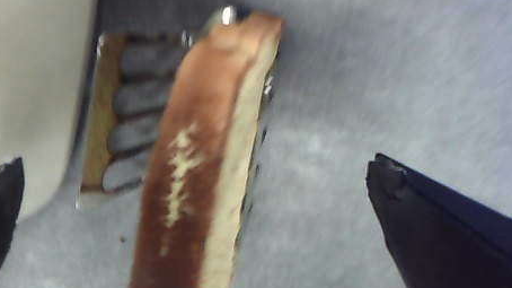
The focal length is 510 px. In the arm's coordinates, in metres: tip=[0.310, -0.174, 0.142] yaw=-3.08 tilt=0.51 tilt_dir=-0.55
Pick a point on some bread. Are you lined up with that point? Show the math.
Bread: at (196, 176)
Where the gripper would land: (198, 173)
Gap right in the picture ≈ 0.002 m
Gap up in the picture ≈ 0.001 m
Picture right, in the arm's axes = (cos(yaw), sin(yaw)) = (cos(-3.08), sin(-3.08)) = (-0.998, -0.062)
Picture up, in the arm's axes = (-sin(yaw), cos(yaw)) = (0.062, -0.998)
Move = gap right * picture right + gap up * picture up = 0.002 * (-0.998, -0.062) + 0.001 * (0.062, -0.998) = (-0.002, -0.001) m
Goal = tip + move = (0.310, -0.174) + (-0.002, -0.001) = (0.308, -0.175) m
Distance to move = sqrt((-0.002)^2 + (-0.001)^2) = 0.002 m
Lined up (within 0.02 m)? 0.002 < 0.02, so yes
